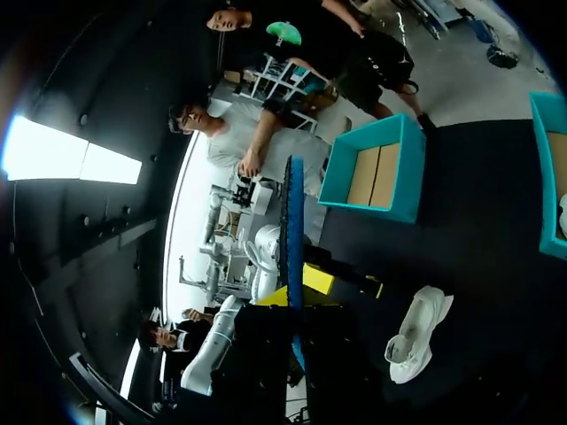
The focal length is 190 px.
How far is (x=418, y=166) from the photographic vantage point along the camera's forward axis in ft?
1.472

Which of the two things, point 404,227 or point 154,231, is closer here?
point 404,227

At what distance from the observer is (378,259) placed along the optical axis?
1.855ft

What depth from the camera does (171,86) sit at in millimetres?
2647

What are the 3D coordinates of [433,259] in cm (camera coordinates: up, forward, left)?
(-11.0, 38.5, -35.7)

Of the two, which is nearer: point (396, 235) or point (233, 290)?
point (396, 235)

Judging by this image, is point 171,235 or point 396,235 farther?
point 171,235

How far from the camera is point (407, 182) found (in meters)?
0.430

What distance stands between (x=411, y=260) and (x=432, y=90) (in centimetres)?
177.7

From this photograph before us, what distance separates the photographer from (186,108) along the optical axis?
744 mm

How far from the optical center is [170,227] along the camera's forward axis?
389.1 centimetres

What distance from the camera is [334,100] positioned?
2.926 metres

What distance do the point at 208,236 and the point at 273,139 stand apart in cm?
95.5

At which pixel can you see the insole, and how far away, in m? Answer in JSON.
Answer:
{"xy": [294, 221], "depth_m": 0.093}

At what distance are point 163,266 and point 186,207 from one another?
1.740 meters

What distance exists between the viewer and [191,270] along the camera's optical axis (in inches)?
166.04

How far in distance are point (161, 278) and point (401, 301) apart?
5496mm

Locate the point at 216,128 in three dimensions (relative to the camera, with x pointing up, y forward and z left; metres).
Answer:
(0.512, 0.910, 0.465)
